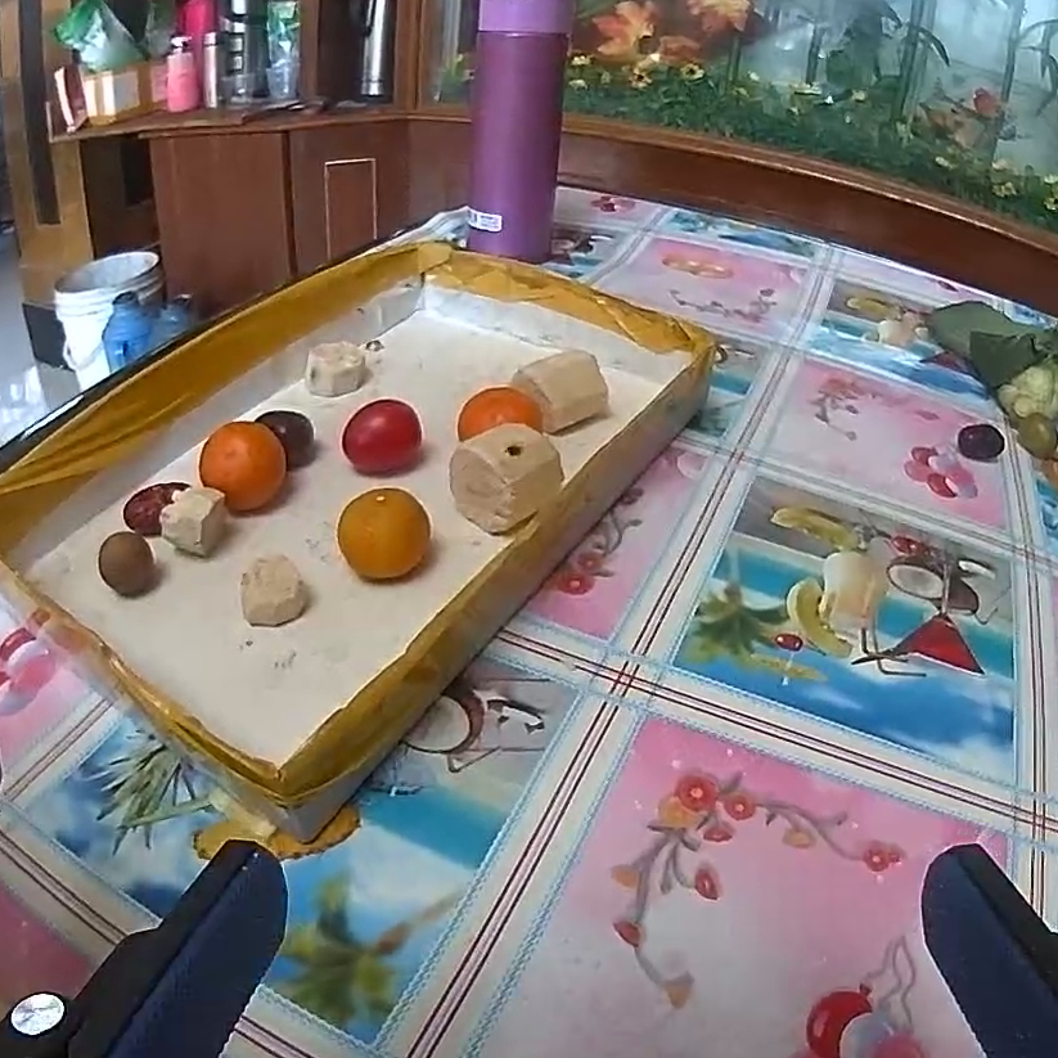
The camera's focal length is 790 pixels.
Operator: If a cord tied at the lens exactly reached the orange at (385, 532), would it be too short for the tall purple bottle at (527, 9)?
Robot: yes
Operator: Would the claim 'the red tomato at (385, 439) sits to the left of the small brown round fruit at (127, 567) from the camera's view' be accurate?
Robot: no
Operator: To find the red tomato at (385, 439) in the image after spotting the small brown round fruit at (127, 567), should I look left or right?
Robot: right
